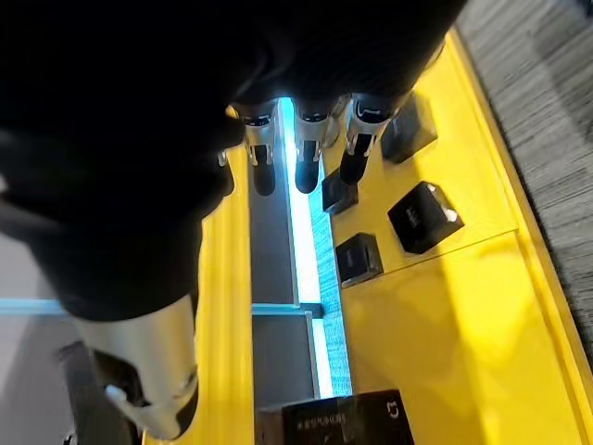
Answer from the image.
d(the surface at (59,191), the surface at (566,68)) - 0.809 meters
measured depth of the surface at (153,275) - 0.064 meters
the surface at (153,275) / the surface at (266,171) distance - 0.097 meters
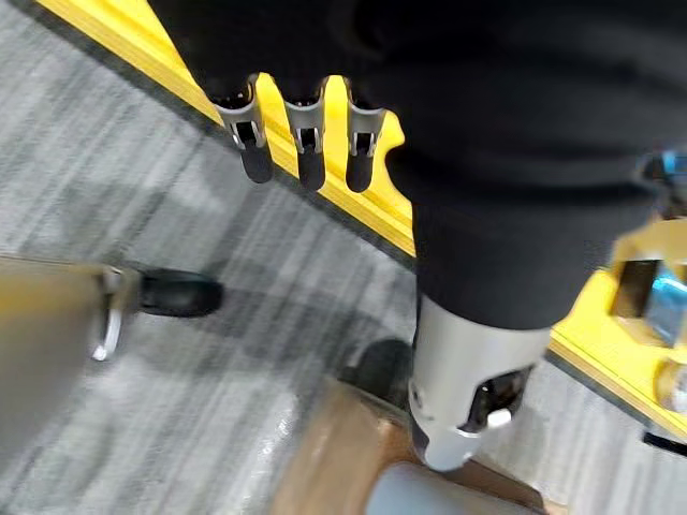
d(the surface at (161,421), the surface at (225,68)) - 0.593 meters
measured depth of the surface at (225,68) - 0.081 meters
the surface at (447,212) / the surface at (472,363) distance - 0.075 meters
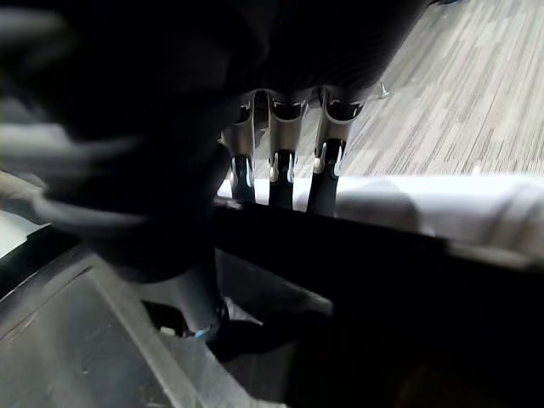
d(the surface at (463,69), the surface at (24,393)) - 1.297 meters
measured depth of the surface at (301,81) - 0.066 meters
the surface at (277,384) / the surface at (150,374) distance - 0.059 meters
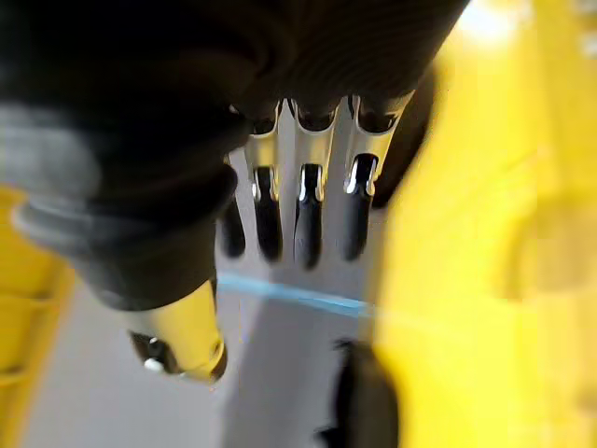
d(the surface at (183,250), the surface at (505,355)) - 0.168 meters
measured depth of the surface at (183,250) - 0.062 meters
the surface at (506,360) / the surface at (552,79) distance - 0.150 meters
